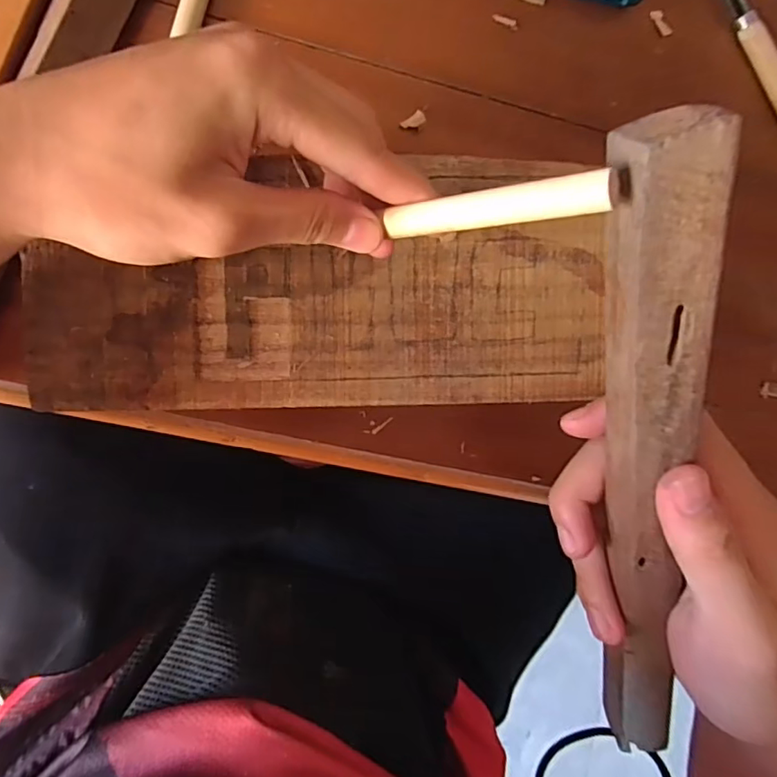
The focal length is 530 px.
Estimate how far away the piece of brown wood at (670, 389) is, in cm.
20.0
